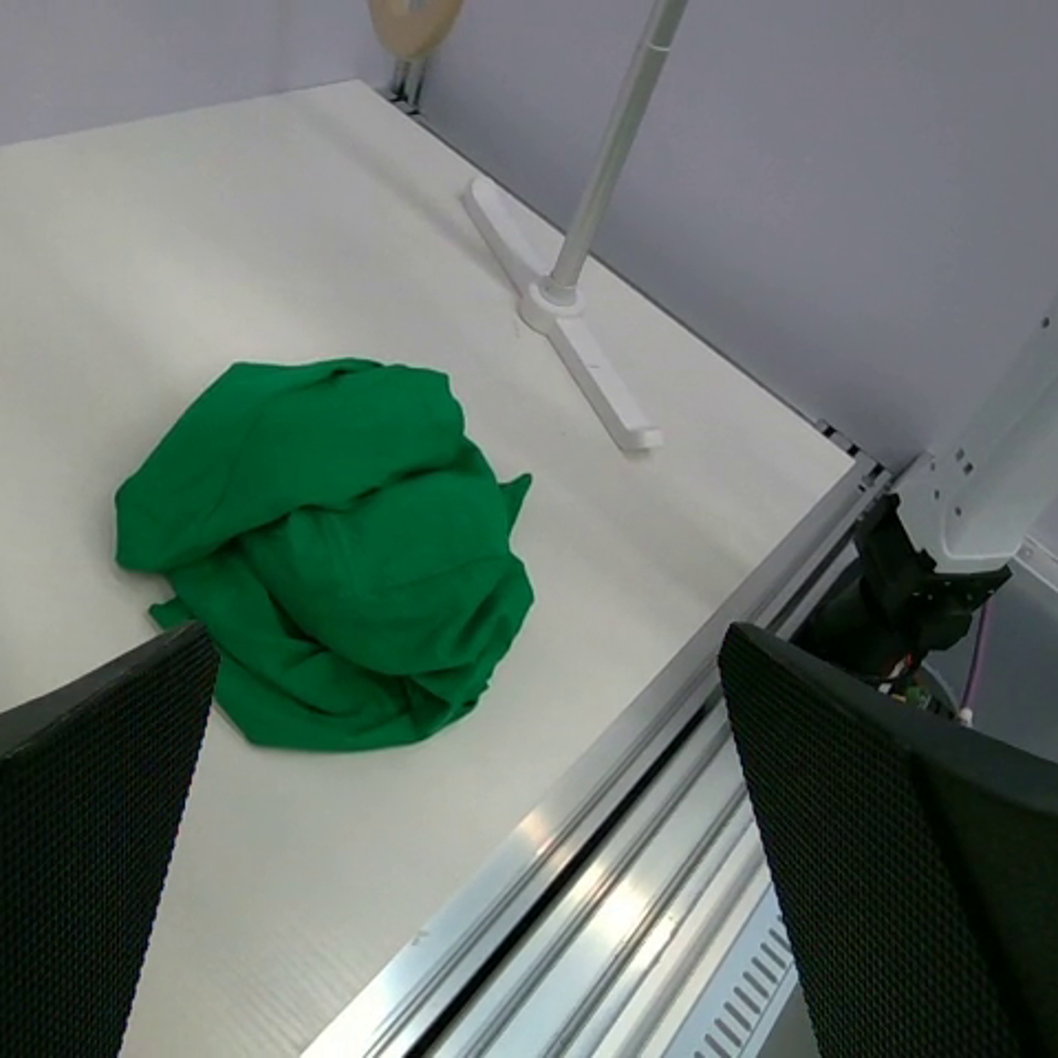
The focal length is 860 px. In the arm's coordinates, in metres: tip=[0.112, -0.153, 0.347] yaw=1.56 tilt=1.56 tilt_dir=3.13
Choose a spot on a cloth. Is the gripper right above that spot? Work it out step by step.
Cloth: pixel (322, 516)
Where the gripper would land: (269, 1018)
Gap right in the image ≈ -0.017 m, ignoring height (the point only appears right of the landing spot because of the viewpoint)
Gap up in the image ≈ 0.247 m
Image right, in the arm's axes = (cos(yaw), sin(yaw)) = (cos(1.56), sin(1.56)) = (0.011, 1.000)
Image up, in the arm's axes = (-sin(yaw), cos(yaw)) = (-1.000, 0.011)
Move = gap right · image right + gap up · image up = -0.017 · (0.011, 1.000) + 0.247 · (-1.000, 0.011) = (-0.247, -0.014) m
Goal = tip + move = (0.112, -0.153) + (-0.247, -0.014) = (-0.135, -0.167) m
Length of the move = √((-0.247)² + (-0.014)²) = 0.247 m
Lined up (within 0.02 m)? 0.247 ≥ 0.02, so no
